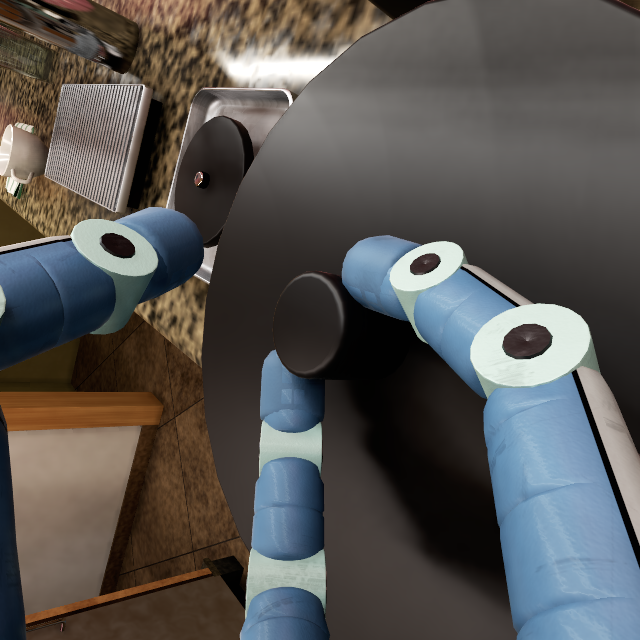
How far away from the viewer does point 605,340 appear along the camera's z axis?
106 millimetres

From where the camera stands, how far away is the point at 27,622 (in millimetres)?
1492

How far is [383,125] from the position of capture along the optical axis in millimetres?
155

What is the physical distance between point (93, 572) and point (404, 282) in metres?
3.075

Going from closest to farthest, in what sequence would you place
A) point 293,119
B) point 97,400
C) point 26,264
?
point 26,264, point 293,119, point 97,400

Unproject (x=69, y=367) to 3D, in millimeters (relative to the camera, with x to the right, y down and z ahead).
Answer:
(-1692, 321, 3515)

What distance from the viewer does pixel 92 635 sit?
151.3 centimetres

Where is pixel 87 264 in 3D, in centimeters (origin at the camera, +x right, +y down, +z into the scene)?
(-4.0, -1.0, 8.9)

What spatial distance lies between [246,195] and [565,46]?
122 millimetres

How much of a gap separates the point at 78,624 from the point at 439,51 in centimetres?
185.4

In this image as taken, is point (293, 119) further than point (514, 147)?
Yes

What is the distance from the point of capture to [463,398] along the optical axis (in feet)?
0.420

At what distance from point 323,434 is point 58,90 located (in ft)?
3.381

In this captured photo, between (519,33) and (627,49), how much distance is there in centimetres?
2.7

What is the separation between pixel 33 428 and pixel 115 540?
0.827 m

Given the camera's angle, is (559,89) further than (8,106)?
No

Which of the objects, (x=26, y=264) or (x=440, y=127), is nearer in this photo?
(x=26, y=264)

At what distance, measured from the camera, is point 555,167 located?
0.383ft

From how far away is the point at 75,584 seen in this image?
8.523ft

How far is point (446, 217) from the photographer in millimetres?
136

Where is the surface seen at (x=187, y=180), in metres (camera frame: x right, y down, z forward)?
(-0.123, -0.130, 0.485)

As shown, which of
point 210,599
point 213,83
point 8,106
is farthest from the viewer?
point 210,599

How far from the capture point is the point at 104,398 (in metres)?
2.441
